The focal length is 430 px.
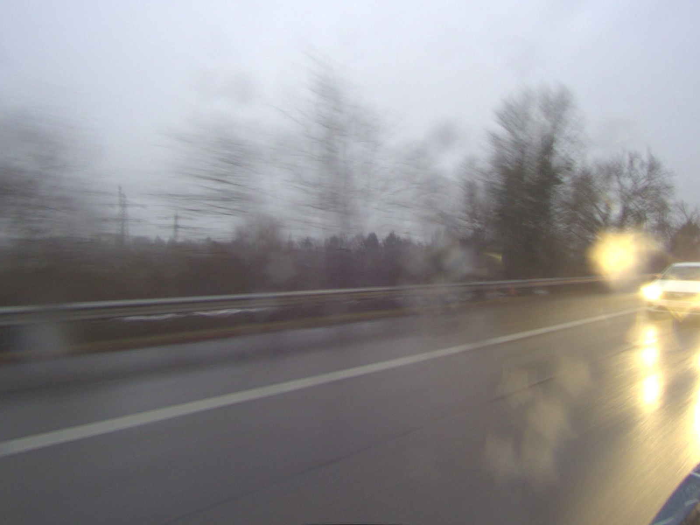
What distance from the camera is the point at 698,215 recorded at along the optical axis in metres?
52.9

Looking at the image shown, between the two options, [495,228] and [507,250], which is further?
[495,228]

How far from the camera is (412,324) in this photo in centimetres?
992

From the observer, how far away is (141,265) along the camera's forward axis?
1440cm

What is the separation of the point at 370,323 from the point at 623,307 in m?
9.08

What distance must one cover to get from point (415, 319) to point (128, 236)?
8529 mm

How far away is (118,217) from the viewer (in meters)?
12.7

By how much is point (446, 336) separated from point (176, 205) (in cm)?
1200

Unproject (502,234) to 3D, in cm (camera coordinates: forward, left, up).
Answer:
(2441, -858, 152)

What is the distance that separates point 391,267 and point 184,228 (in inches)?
298

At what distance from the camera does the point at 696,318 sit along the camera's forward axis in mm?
10912

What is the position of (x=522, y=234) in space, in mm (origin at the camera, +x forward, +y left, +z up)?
(23561, -9398, 1474)

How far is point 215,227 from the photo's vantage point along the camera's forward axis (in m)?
12.9

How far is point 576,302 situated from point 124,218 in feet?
51.6

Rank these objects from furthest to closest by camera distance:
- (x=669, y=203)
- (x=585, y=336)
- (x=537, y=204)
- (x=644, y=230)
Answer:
1. (x=644, y=230)
2. (x=669, y=203)
3. (x=537, y=204)
4. (x=585, y=336)

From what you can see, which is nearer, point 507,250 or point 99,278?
point 99,278

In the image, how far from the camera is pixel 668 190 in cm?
3576

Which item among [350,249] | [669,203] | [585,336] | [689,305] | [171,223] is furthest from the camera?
[669,203]

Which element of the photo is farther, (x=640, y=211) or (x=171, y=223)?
(x=640, y=211)

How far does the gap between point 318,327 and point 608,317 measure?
749 cm

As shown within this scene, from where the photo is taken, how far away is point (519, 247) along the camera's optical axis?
24.0m

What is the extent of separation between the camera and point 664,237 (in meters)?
42.7

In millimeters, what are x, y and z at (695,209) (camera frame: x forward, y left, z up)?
(52630, -42282, 6217)
